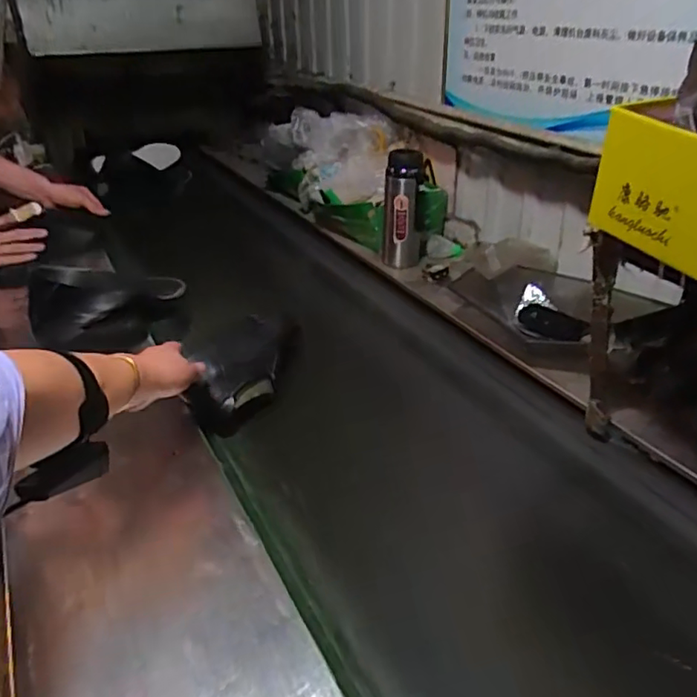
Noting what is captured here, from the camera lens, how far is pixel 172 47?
1610mm

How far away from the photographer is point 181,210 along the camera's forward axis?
1.75m

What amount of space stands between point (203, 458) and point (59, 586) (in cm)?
19.5

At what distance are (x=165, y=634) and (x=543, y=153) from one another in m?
0.91

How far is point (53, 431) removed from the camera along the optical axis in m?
0.40

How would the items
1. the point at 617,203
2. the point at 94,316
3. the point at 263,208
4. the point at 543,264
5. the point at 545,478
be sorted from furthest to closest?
the point at 263,208
the point at 543,264
the point at 94,316
the point at 545,478
the point at 617,203

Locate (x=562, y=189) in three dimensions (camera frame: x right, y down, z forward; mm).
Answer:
(386, -286, 1031)

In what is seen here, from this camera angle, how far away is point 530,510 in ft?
2.45

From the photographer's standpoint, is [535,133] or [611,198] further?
[535,133]

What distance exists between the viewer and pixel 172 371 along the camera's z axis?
61.7cm

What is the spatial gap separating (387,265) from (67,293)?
60.9 centimetres

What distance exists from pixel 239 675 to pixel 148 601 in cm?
12.0

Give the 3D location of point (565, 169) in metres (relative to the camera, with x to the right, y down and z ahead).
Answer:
(0.374, -0.308, 0.987)

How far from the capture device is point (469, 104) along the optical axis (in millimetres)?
1158

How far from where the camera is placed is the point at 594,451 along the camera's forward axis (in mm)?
742

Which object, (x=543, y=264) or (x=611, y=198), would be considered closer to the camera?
(x=611, y=198)

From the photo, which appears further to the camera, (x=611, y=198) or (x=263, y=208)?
(x=263, y=208)

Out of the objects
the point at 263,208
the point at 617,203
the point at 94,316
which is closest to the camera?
the point at 617,203

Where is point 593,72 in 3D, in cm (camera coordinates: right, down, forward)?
(38.6, -43.5, 90.3)

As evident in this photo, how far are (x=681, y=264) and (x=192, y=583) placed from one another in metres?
0.55

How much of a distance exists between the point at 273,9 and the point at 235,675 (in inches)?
68.38

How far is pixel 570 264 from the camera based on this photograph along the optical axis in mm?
1087

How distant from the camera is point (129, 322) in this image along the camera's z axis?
0.97 m
